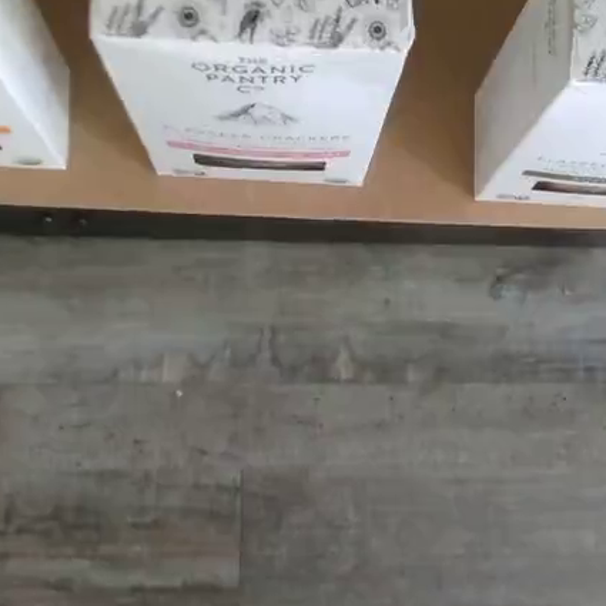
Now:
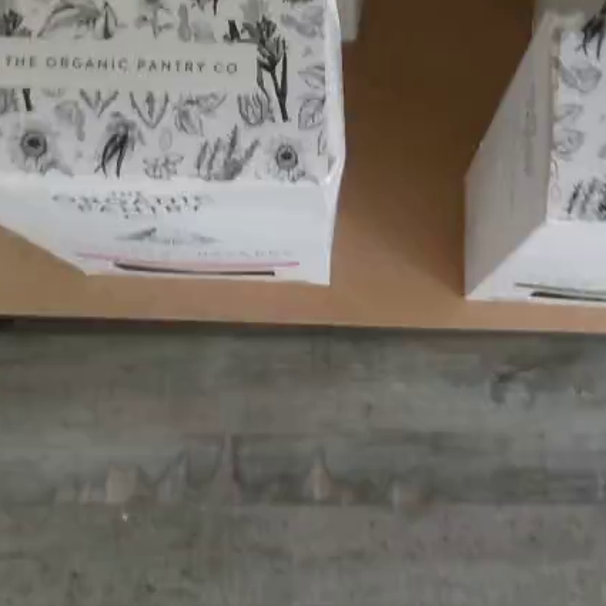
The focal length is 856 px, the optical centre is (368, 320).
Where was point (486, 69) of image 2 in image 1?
[490, 8]
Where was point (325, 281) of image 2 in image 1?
[359, 182]
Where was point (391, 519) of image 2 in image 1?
[406, 395]
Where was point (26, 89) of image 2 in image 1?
out of view
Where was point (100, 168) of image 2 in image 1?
[238, 37]
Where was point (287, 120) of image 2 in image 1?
[378, 3]
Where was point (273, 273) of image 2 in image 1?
[323, 167]
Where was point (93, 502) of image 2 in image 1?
[151, 381]
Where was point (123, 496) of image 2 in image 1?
[177, 376]
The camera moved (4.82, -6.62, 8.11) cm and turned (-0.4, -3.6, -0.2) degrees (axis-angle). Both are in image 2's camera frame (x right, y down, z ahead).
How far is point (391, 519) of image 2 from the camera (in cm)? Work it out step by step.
Match in image 1: (406, 395)
Lens distortion: small
Corrected for the turn = (406, 395) rotated by (0.4, 3.6, 0.2) degrees = (460, 390)
Disparity in y = 390 - 519 = -129 px
Pixels from centre = 390 - 320 = 70 px
Depth = (focal length · move down - pixels from centre · move ahead) / disparity = (856 · (-6.62) - 70 · 8.11) / (-129) = (-5666.72 - 567.7) / (-129) = -6234.42 / (-129) = 48.3 cm
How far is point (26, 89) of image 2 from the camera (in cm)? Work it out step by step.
Match in image 1: out of view, so can't triangulate
Depth by eye ≈ 24.6 cm
